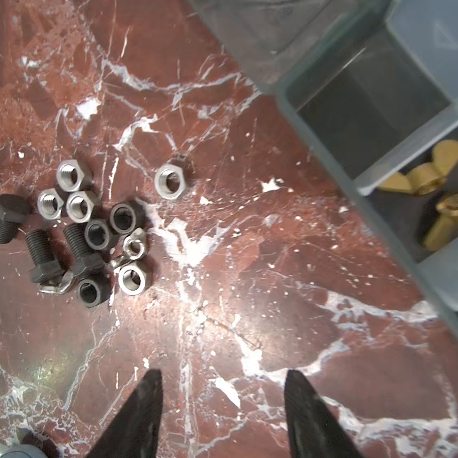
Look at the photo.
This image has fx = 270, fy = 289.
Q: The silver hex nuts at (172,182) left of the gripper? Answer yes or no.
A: yes
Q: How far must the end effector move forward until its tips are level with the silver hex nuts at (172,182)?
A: 144 mm
